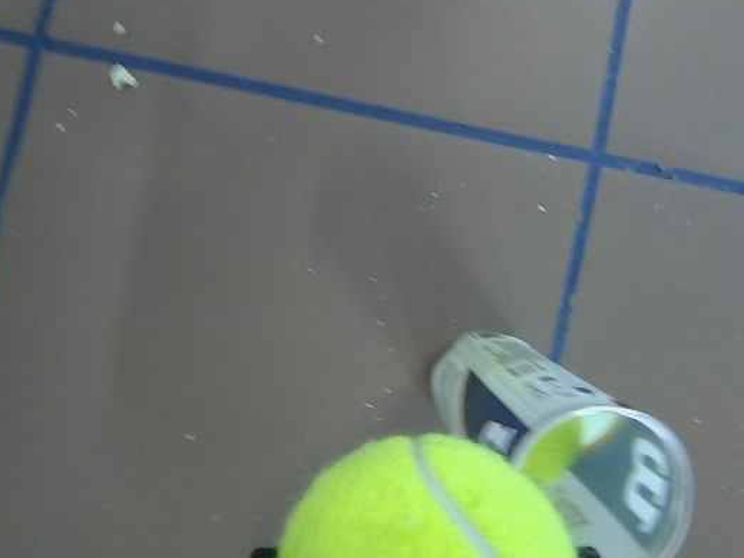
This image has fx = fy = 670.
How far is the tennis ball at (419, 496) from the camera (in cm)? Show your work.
Actual span ≈ 5.7 cm
Opposite edges: (306, 496), (545, 496)
Span in the image = 545 − 306 = 239 px
Depth = focal length × actual span ÷ span in the image = 670 × 5.7 ÷ 239 = 16.0 cm
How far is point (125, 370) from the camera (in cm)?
46.1
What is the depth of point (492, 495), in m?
0.15
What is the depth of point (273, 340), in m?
0.47
